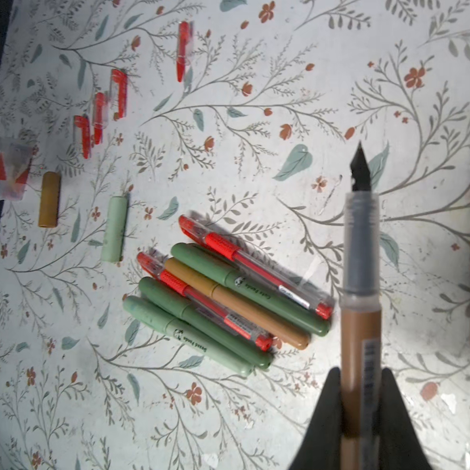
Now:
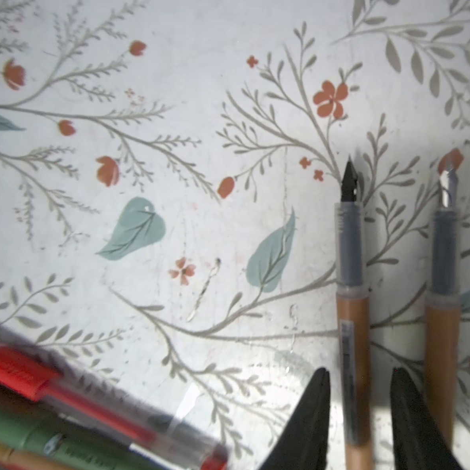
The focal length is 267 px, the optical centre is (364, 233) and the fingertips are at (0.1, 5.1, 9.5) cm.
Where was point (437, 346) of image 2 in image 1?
out of view
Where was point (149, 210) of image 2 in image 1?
[305, 150]
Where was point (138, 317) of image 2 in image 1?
[290, 214]
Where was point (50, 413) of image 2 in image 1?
[237, 268]
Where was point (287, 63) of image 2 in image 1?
[390, 62]
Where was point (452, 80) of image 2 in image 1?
out of view
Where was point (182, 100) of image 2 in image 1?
[330, 89]
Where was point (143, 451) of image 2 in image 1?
[285, 289]
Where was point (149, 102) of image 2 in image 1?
[312, 93]
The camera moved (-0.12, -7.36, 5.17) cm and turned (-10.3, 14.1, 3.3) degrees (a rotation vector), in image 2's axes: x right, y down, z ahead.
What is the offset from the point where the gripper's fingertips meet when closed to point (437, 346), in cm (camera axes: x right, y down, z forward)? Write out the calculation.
Same point in image 1: out of view, so can't triangulate
Depth ≈ 8.9 cm
Right of the camera ≈ 2.4 cm
Down from the camera ≈ 3.5 cm
From the fingertips = (right, down, depth) - fingertips = (2.4, 3.5, 8.9) - (0.1, 5.1, 9.5) = (2.3, -1.6, -0.6) cm
Between the fingers? maybe
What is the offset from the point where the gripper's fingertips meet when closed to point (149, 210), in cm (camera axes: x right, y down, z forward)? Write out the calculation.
Same point in image 1: (305, 150)
Lens distortion: small, but non-square pixels can throw off triangulation
Depth ≈ 10.9 cm
Right of the camera = (x - centre x) * depth / focal length = (149 - 364) * 10.9 / 267 = -8.8 cm
Down from the camera = (y - centre y) * depth / focal length = (210 - 233) * 10.9 / 267 = -0.9 cm
From the fingertips = (right, down, depth) - fingertips = (-8.8, -0.9, 10.9) - (0.1, 5.1, 9.5) = (-8.9, -6.0, 1.4) cm
Between the fingers? no
